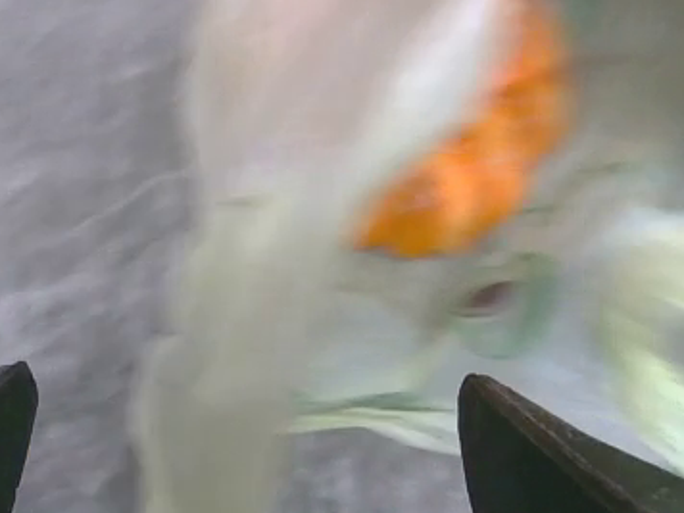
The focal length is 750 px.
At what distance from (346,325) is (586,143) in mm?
146

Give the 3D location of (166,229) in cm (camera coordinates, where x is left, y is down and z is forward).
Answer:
(6.7, -1.0, 28.1)

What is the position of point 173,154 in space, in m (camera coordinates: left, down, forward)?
(0.064, -0.038, 0.283)

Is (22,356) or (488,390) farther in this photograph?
(22,356)

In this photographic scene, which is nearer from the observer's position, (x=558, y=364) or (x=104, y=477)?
(x=104, y=477)

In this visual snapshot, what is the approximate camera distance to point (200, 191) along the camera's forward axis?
28.8 cm

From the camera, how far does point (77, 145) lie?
26.7 cm

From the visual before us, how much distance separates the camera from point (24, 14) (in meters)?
0.260

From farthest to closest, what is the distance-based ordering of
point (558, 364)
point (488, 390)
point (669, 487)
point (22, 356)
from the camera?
point (558, 364)
point (22, 356)
point (488, 390)
point (669, 487)

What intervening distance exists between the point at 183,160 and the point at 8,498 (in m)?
0.175

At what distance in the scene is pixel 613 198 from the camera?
1.197ft

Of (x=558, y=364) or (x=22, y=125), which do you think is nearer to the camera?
(x=22, y=125)

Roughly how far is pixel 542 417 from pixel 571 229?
25.3 cm

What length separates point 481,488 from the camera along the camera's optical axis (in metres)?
0.133

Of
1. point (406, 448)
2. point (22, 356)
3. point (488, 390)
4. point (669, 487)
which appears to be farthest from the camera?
point (406, 448)

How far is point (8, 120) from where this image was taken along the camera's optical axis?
257 millimetres

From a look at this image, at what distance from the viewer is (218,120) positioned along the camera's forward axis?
0.956 ft

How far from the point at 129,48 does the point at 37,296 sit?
0.320 ft

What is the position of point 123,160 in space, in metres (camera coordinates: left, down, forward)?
(0.081, -0.035, 0.275)

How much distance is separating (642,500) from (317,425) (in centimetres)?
23.0

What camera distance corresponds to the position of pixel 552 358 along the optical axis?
35.4cm

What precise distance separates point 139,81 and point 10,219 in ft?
0.229

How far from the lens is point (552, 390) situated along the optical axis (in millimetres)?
355
